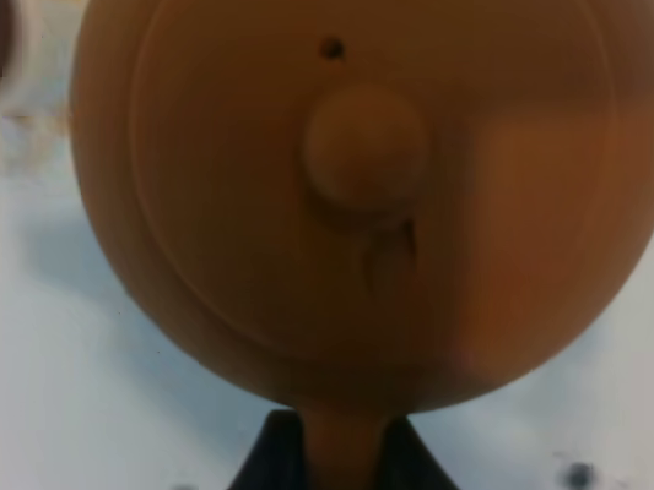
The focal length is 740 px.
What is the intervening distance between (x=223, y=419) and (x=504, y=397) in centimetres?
10.3

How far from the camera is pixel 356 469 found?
0.10 m

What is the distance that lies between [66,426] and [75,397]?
0.01m

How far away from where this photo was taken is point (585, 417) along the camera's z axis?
215mm

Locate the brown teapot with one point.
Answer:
(373, 169)

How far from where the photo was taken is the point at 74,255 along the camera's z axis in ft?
0.91

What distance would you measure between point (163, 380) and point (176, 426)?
0.71 inches

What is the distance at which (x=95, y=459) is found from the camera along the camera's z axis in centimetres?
28.9

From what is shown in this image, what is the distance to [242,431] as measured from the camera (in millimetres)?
266

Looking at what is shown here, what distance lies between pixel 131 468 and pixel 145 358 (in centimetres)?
4.4

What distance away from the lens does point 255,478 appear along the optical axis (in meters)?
0.10

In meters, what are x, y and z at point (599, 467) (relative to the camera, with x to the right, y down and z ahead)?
(0.079, 0.065, 0.217)

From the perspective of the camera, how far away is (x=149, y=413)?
0.28m

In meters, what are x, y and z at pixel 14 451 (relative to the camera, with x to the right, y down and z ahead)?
(-0.128, 0.084, 0.304)

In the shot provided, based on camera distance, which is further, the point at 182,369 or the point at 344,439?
the point at 182,369

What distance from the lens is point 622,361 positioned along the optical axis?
0.21 metres

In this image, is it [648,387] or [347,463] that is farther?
[648,387]

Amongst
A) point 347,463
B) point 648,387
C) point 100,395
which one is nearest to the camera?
point 347,463
